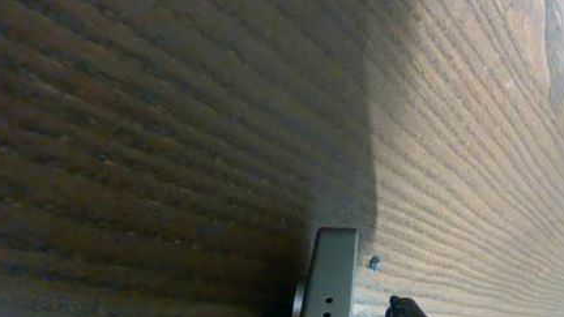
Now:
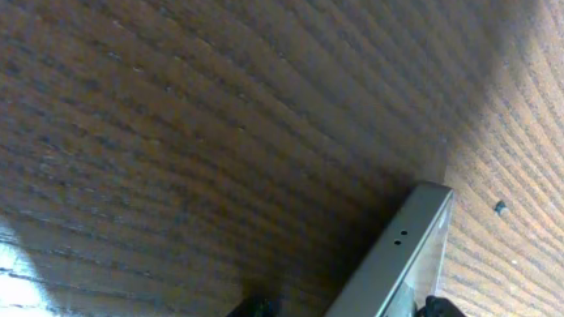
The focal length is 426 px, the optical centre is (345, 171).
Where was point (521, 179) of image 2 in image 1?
[391, 230]
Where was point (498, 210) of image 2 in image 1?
[373, 266]
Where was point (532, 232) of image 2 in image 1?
[418, 272]
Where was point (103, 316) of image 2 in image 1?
out of view
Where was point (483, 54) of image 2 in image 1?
[307, 126]
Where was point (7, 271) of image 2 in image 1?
out of view
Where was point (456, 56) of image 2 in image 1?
[273, 138]
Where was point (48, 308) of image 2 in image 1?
out of view
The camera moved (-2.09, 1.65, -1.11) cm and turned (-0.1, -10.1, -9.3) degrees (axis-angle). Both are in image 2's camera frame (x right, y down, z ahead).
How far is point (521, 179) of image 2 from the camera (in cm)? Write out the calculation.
Same point in image 1: (391, 230)
Lens distortion: small
Corrected for the turn = (391, 230) rotated by (0.1, 10.1, 9.3) degrees = (458, 244)
Disparity in y = 244 - 179 = 65 px
Pixels from centre = 244 - 171 = 73 px
Depth = (focal length × move down - pixels from centre × move ahead) / disparity = (426 × 1.65 - 73 × (-1.11)) / 65 = (702.9 - (-81.03)) / 65 = 783.93 / 65 = 12.1 cm
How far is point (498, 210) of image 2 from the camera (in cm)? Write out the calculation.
Same point in image 1: (373, 266)
Lens distortion: small
Corrected for the turn = (373, 266) rotated by (0.1, 10.1, 9.3) degrees = (433, 277)
Disparity in y = 277 - 210 = 67 px
Pixels from centre = 277 - 171 = 106 px
Depth = (focal length × move down - pixels from centre × move ahead) / disparity = (426 × 1.65 - 106 × (-1.11)) / 67 = (702.9 - (-117.66)) / 67 = 820.56 / 67 = 12.2 cm
